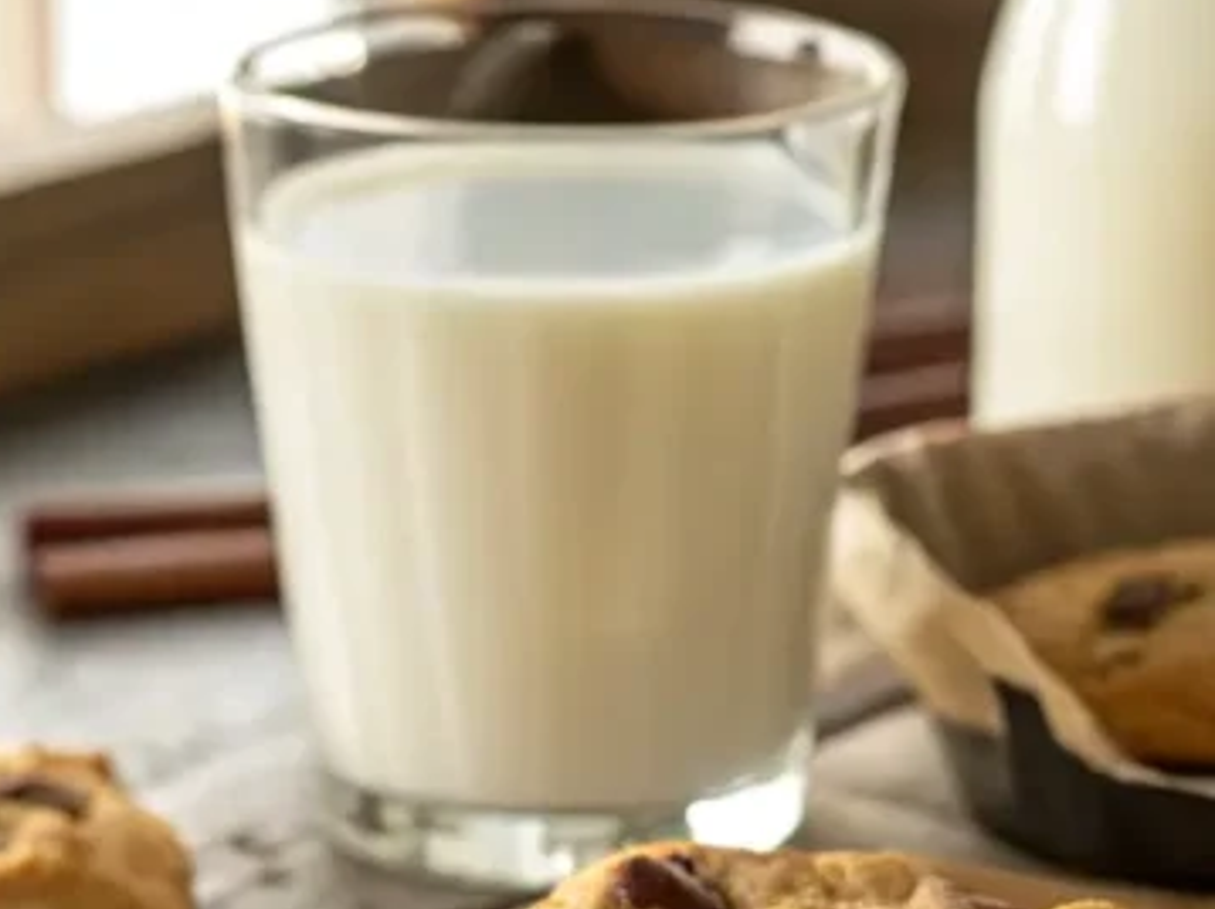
What is the distance between the camera and the glass rim @ 554,5?
It's about 711 mm away.
Estimate how far from the lens the glass of milk @ 558,408 is.
About 658 mm.
